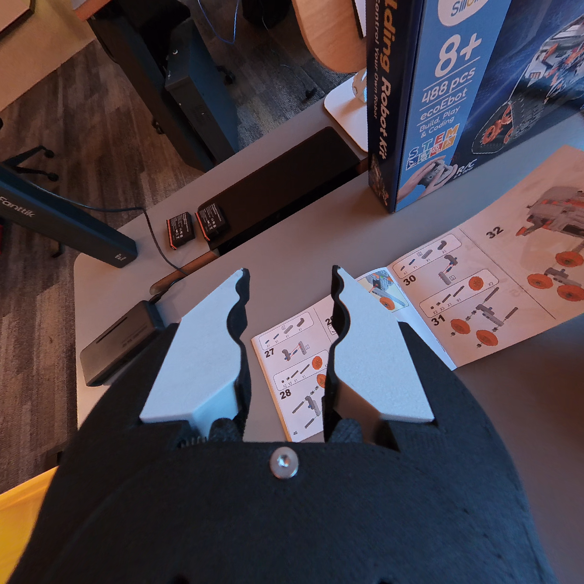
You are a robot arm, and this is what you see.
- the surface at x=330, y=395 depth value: 7.6 cm
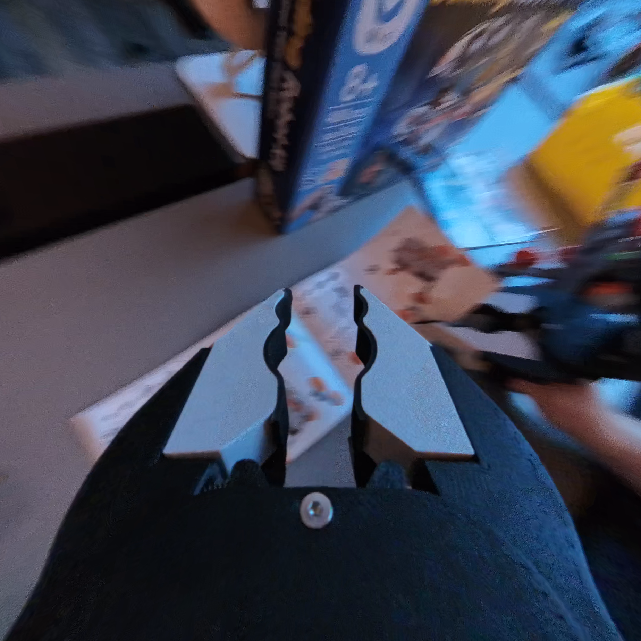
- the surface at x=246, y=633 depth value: 3.9 cm
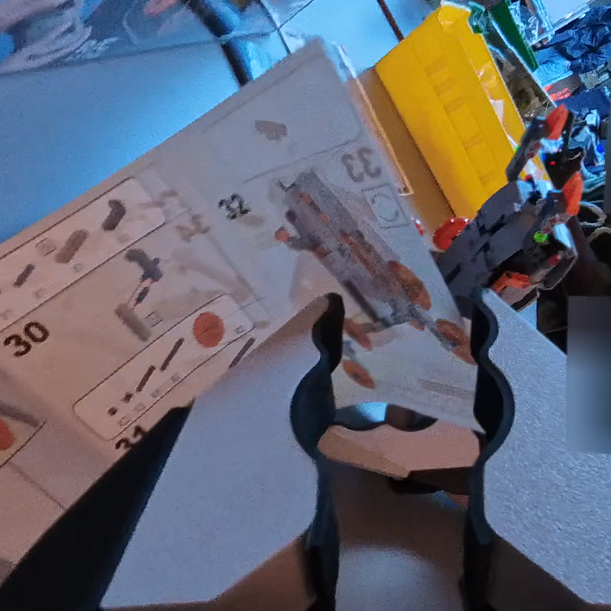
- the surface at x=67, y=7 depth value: 22.5 cm
